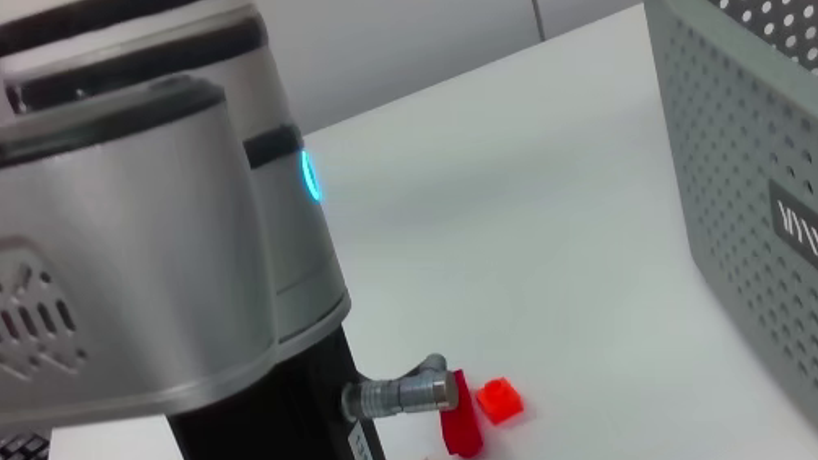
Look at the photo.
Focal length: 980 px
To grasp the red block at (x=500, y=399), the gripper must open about 1.7 cm.
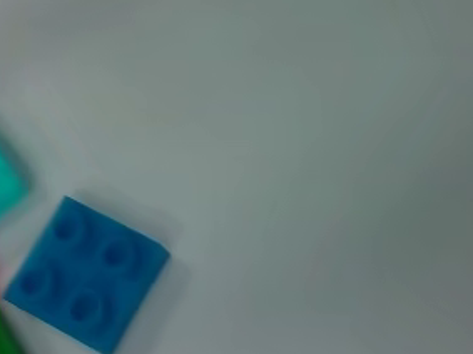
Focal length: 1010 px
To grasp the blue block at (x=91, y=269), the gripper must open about 3.2 cm.
